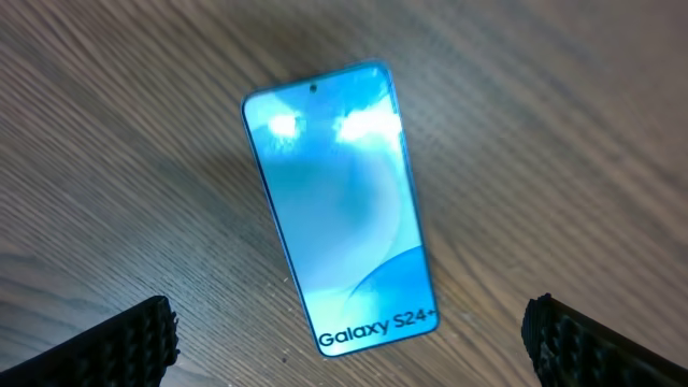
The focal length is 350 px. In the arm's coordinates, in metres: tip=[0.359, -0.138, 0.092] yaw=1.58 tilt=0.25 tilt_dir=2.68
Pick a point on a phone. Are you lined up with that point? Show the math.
Phone: pixel (324, 119)
Spot straight below the gripper: (323, 217)
Gap right in the picture ≈ 0.000 m
Gap up in the picture ≈ 0.051 m
Picture right, in the arm's axes = (cos(yaw), sin(yaw)) = (cos(1.58), sin(1.58)) = (-0.009, 1.000)
Picture up, in the arm's axes = (-sin(yaw), cos(yaw)) = (-1.000, -0.009)
Move = gap right · picture right + gap up · picture up = 0.000 · (-0.009, 1.000) + 0.051 · (-1.000, -0.009) = (-0.051, 0.000) m
New position = tip + move = (0.359, -0.138) + (-0.051, 0.000) = (0.308, -0.138) m
Distance to move = √((-0.051)² + 0.000²) = 0.051 m
Lined up (within 0.02 m)? 0.051 ≥ 0.02, so no
